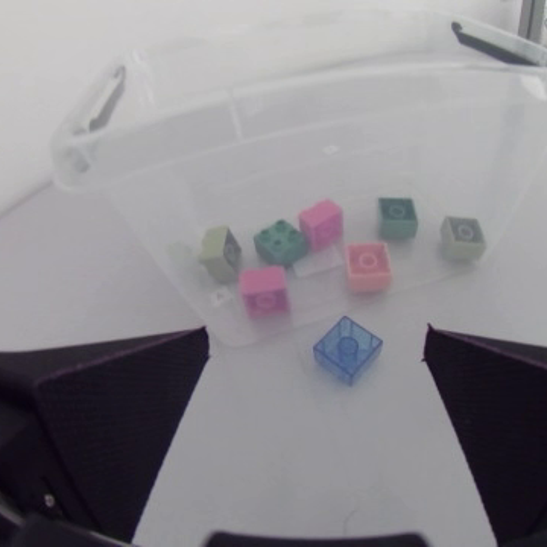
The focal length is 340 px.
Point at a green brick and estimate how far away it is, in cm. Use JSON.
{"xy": [280, 243], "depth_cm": 16.7}
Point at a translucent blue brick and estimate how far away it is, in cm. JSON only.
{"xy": [348, 348], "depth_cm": 20.5}
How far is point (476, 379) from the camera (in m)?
0.074
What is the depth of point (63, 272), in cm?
28.9
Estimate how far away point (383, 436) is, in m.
0.185
